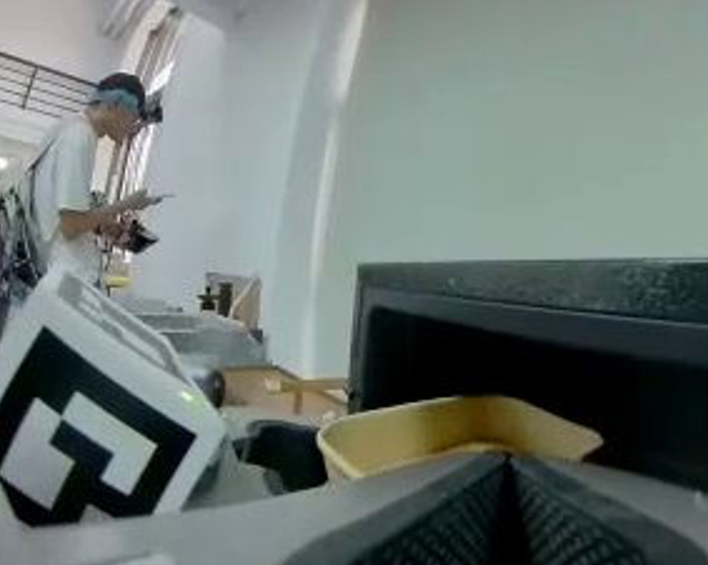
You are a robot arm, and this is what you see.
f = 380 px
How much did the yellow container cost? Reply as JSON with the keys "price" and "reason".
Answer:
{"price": null, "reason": "The photo does not show what the container cost."}
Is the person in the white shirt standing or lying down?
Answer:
The person is standing up.
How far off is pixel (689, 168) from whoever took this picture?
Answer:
71.8 cm
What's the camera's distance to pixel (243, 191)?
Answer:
192.8 cm
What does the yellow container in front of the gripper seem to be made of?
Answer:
Probably plastic
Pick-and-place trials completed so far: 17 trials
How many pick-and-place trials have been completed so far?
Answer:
So far, 17 trials have been completed.
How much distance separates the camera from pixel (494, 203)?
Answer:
116.5 cm
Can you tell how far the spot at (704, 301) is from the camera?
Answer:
7.5 cm
